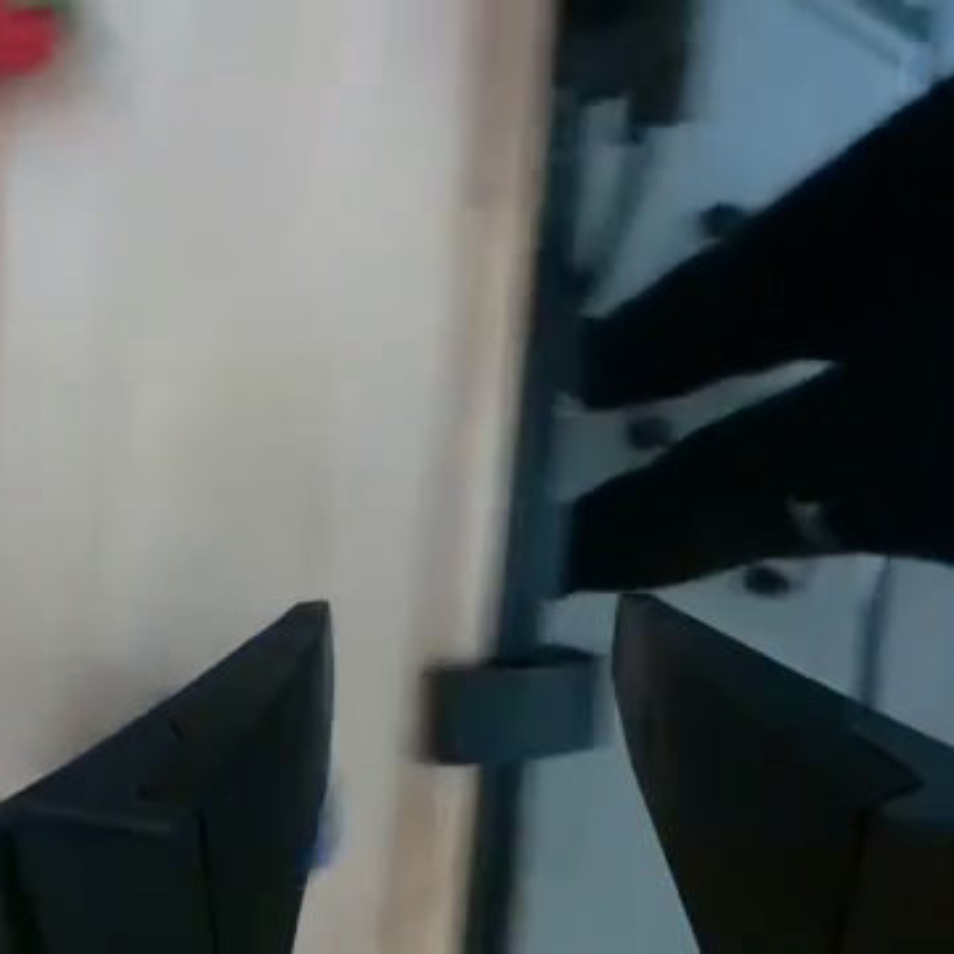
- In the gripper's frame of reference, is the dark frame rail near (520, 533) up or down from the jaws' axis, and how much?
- 0.037 metres down
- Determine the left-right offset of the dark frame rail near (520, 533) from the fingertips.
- 0.025 metres right
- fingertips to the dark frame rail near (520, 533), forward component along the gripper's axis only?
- about 0.121 metres
